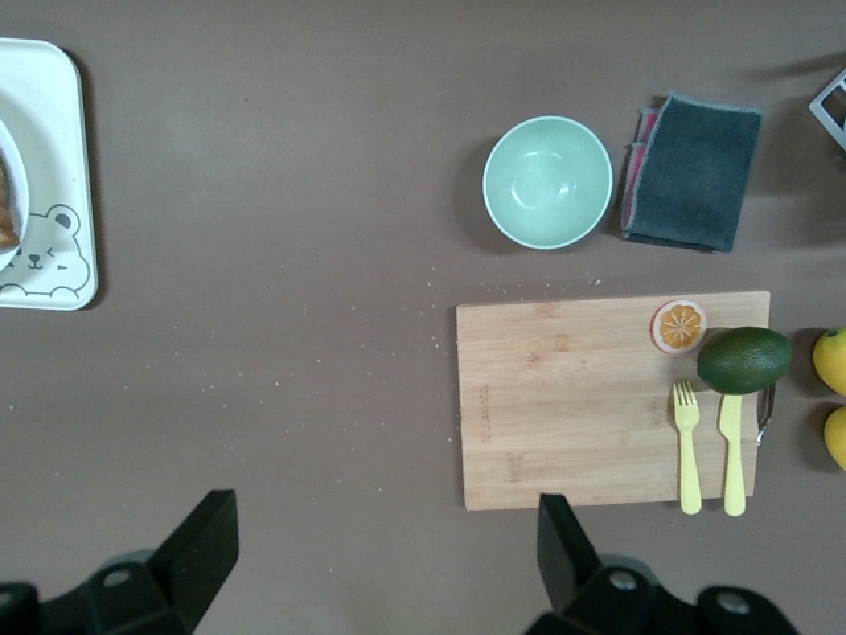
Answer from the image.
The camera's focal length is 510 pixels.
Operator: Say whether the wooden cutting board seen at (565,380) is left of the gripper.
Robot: No.
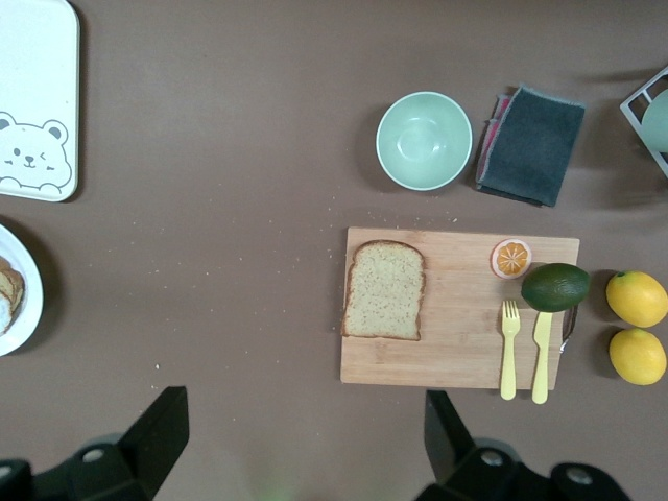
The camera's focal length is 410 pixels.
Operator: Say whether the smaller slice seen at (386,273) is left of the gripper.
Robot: No.
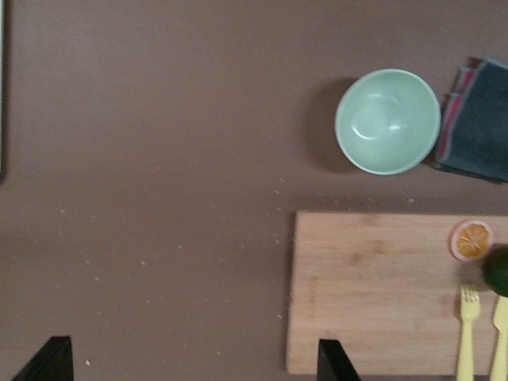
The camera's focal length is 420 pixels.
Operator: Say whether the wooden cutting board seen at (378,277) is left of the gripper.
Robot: No.
